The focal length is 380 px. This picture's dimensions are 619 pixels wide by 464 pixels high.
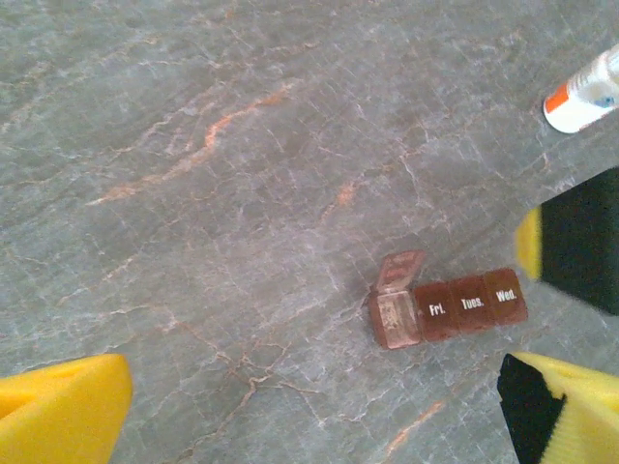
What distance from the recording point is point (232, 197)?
285 millimetres

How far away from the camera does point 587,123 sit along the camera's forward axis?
33.7 cm

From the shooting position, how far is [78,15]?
0.989 feet

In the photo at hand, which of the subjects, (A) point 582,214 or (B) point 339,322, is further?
(B) point 339,322

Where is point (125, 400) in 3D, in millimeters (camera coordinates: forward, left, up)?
(91, 43, -41)

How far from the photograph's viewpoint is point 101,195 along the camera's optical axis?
268 millimetres

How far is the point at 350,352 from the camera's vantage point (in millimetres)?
270

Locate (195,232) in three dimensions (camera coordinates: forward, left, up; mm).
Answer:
(273, 78, 0)

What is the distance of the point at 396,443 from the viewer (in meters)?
0.26

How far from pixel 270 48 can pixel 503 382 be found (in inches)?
12.30

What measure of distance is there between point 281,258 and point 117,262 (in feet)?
0.37

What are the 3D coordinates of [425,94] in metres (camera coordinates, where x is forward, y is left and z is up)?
(0.339, -0.108, 0.124)

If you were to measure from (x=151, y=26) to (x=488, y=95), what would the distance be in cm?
30.3

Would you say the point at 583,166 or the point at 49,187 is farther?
the point at 583,166

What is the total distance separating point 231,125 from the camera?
11.80 inches

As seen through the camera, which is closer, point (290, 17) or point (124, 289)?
point (124, 289)

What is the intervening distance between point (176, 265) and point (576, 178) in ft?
1.16

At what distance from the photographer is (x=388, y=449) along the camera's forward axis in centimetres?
25.7

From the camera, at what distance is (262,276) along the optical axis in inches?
10.75

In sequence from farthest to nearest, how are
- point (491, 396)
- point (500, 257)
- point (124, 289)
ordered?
point (500, 257) → point (491, 396) → point (124, 289)

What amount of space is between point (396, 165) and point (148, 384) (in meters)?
0.24

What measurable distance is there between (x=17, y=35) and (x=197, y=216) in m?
0.20

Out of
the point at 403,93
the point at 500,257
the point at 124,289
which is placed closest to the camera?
the point at 124,289
